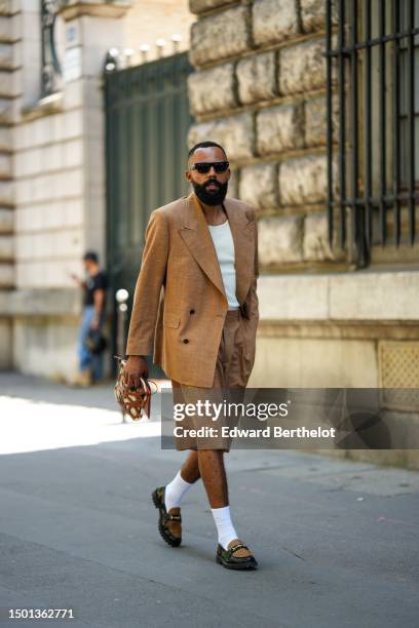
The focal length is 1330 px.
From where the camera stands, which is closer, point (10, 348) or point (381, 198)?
point (381, 198)

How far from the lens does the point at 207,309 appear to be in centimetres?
629

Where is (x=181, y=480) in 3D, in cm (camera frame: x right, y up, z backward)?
(-14, -83, -662)

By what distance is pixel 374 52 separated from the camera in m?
9.77

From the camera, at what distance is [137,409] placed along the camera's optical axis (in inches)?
250

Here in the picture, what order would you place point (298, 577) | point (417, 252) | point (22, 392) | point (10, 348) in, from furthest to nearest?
point (10, 348), point (22, 392), point (417, 252), point (298, 577)

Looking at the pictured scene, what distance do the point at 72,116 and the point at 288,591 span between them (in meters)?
11.8

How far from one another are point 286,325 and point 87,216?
6467 mm

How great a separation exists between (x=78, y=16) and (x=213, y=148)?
1070 centimetres

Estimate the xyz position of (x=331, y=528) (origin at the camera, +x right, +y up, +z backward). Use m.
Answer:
(0.65, -1.14, -7.08)

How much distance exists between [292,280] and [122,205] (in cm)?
647

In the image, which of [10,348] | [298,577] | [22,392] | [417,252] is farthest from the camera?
[10,348]

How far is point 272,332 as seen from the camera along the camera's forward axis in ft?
34.9

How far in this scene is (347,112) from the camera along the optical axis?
9875 mm

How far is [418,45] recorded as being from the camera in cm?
946

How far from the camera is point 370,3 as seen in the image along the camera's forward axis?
9523 millimetres

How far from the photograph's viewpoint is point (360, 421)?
962cm

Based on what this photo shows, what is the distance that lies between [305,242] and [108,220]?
6624 millimetres

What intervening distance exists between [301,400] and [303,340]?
18.5 inches

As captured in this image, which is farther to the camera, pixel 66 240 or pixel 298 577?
pixel 66 240

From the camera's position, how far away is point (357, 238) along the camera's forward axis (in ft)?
31.9

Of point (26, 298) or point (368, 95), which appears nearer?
point (368, 95)

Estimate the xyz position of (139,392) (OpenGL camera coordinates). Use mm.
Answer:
(-335, -374, -6344)
